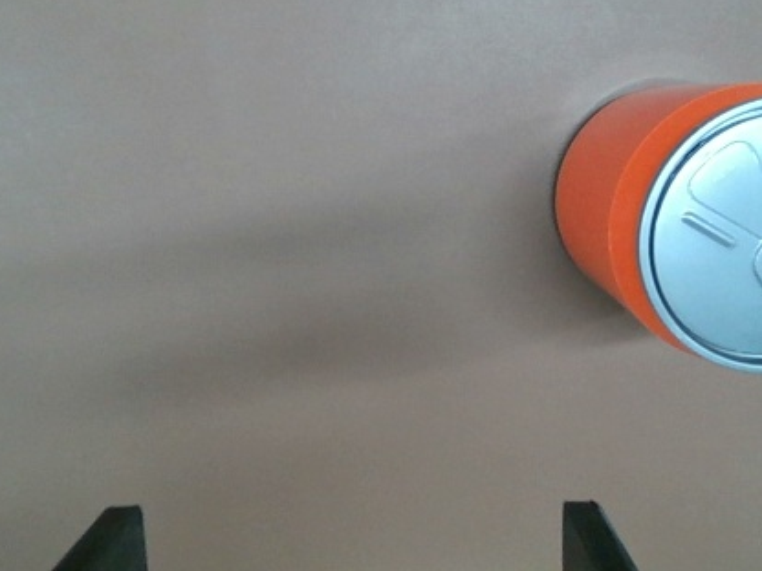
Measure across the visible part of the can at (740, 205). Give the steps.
Physical size ~ 17.0 cm
Edges: (740, 85), (740, 368)
Size in the image = 368 - 85 = 283 px
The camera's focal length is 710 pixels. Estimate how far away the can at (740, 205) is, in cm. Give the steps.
Depth = focal length * physical size / size in the image = 710 * 17.0 / 283 = 42.7 cm
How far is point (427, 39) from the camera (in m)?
0.578
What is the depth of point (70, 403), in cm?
64.9
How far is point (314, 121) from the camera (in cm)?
59.3
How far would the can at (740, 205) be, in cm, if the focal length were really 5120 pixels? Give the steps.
Depth = focal length * physical size / size in the image = 5120 * 17.0 / 283 = 307.6 cm
